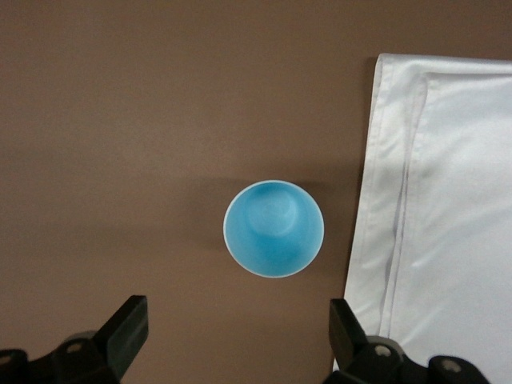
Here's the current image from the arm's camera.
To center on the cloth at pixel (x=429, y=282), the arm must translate right.
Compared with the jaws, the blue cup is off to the right.
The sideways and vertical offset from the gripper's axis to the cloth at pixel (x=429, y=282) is 18.7 centimetres right and 4.1 centimetres down.
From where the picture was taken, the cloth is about 31.9 centimetres away.
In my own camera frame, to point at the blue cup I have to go up.
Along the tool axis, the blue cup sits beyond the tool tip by 15.8 centimetres.
